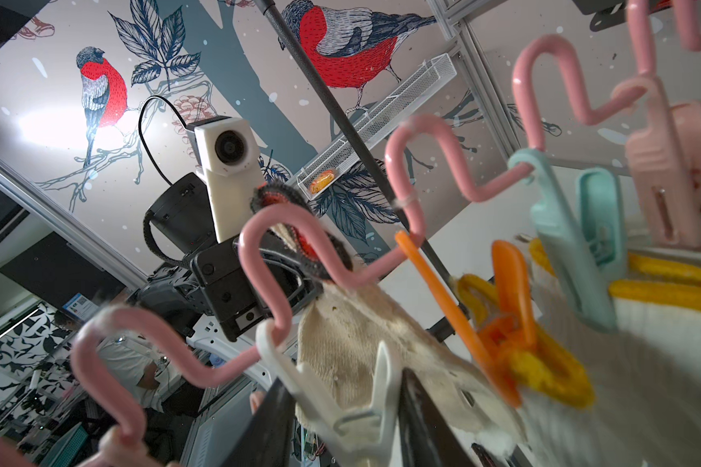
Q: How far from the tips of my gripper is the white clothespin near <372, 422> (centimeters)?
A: 1.5
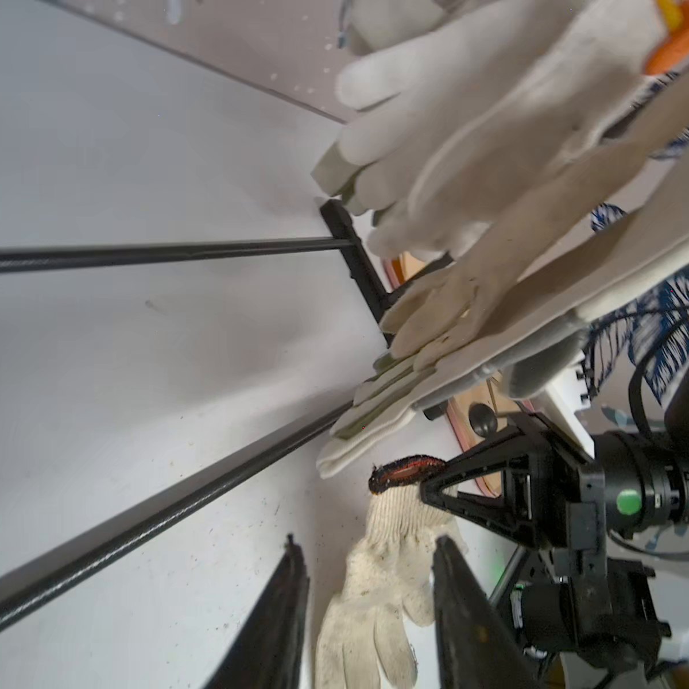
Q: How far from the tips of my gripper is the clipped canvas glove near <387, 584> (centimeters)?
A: 27.2
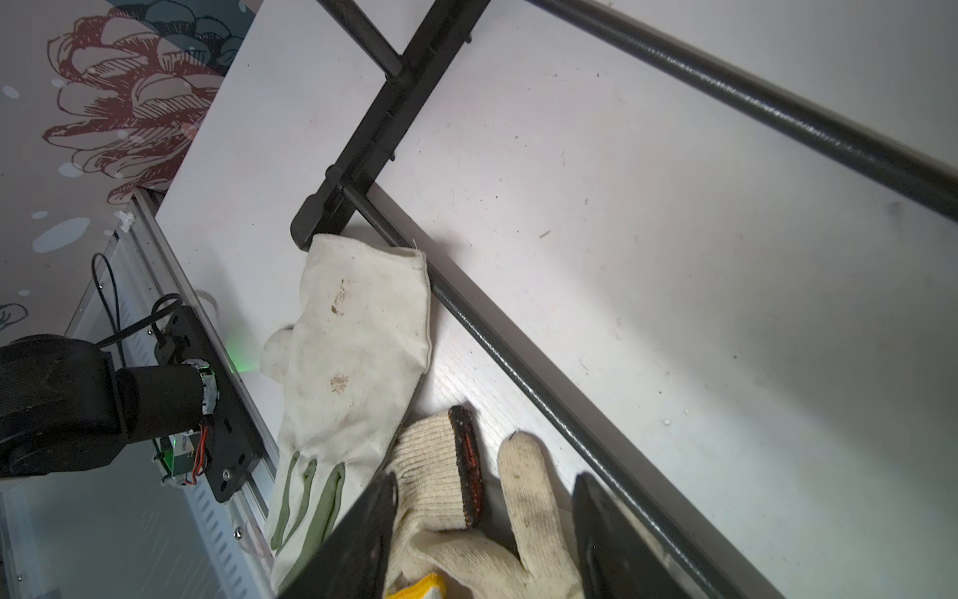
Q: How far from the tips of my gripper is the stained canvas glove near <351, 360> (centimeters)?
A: 21.0
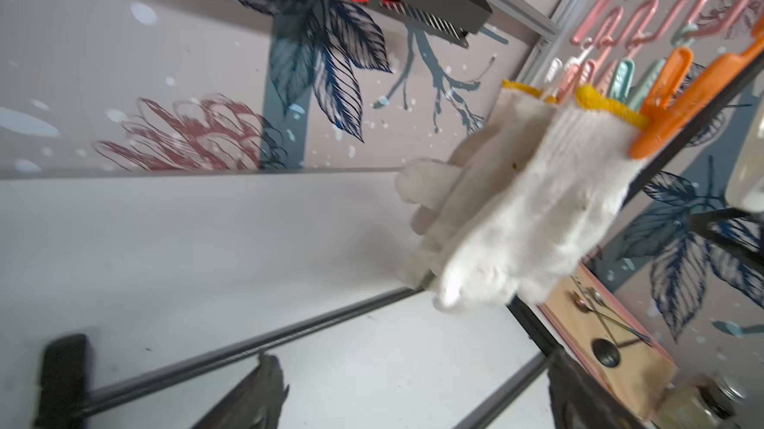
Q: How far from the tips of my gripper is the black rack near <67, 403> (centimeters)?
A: 31.8
